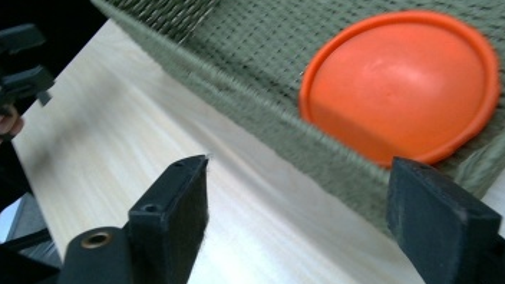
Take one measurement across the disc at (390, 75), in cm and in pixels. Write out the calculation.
Real size ≈ 14.4 cm
Edges: (332, 39), (480, 131)
Apparent size = √((480 - 332)² + (131 - 39)²) = 174 px
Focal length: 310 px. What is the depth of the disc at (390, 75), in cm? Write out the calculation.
Distance from the camera = focal length × real size / apparent size = 310 × 14.4 / 174 = 25.7 cm
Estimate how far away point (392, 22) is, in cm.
27.2
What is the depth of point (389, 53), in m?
0.265
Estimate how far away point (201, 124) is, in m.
0.353
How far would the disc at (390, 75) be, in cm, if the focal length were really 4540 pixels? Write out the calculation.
Distance from the camera = focal length × real size / apparent size = 4540 × 14.4 / 174 = 375.7 cm
